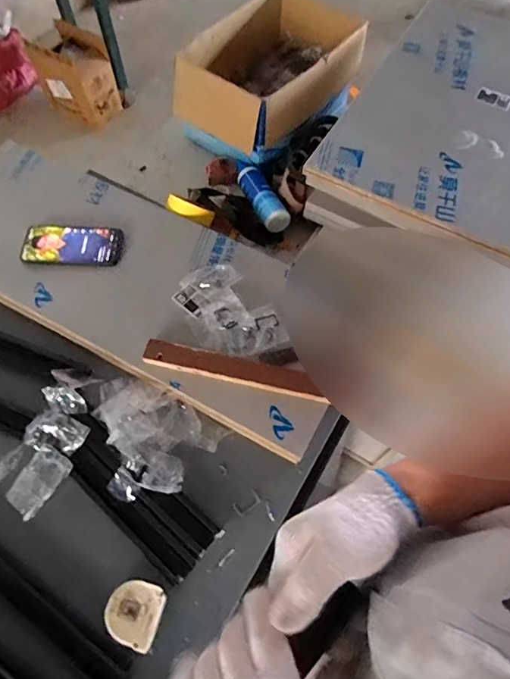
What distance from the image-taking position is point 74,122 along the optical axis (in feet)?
6.465

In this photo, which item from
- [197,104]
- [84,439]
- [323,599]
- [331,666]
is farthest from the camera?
[197,104]

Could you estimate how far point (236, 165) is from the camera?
3.094 ft

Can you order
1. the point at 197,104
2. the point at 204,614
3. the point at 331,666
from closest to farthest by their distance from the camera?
the point at 331,666 → the point at 204,614 → the point at 197,104

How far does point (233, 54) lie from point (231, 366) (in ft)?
2.475

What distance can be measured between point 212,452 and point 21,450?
0.267 m

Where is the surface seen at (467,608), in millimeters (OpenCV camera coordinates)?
(121, 153, 255)

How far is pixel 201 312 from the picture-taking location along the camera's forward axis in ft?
2.303

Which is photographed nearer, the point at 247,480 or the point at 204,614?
the point at 204,614

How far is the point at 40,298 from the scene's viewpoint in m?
0.723

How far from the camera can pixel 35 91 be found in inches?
83.60

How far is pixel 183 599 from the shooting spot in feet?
1.844

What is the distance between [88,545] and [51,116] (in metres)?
2.048

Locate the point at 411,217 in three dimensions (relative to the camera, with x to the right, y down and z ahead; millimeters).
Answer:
(237, -183, 685)

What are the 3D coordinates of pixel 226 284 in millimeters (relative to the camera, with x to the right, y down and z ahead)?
(-47, -88, 728)

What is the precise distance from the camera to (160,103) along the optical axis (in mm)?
1847

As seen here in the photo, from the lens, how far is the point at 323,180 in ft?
2.376

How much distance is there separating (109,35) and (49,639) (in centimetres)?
195.2

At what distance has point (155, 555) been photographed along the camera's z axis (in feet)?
1.902

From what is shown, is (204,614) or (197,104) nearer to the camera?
(204,614)

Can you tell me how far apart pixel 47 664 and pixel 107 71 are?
6.599ft

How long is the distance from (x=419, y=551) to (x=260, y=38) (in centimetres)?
107.2

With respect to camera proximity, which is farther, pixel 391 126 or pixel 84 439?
pixel 391 126
